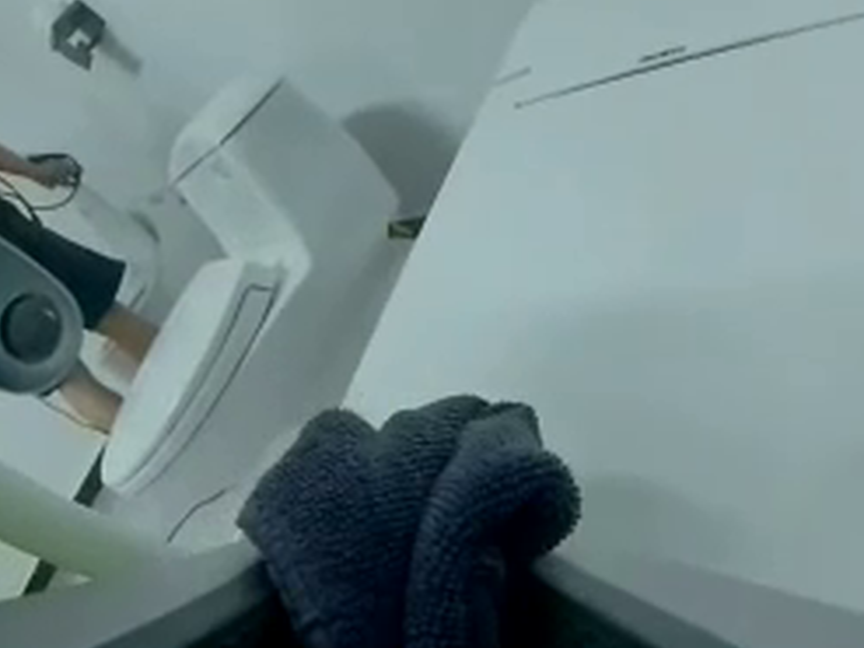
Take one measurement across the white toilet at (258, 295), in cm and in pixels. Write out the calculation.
True size: about 67.3 cm
Opposite edges: (214, 495), (304, 95)
Apparent size = sqrt((304 - 214)^2 + (495 - 95)^2) = 410 px
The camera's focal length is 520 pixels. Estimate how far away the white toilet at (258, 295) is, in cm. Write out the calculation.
Depth = focal length * true size / apparent size = 520 * 67.3 / 410 = 85.4 cm
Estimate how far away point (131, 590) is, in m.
0.070
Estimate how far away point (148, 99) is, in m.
1.533
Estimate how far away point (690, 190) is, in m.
0.252
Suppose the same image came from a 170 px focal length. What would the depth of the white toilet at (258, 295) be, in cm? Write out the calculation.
Depth = focal length * true size / apparent size = 170 * 67.3 / 410 = 27.9 cm
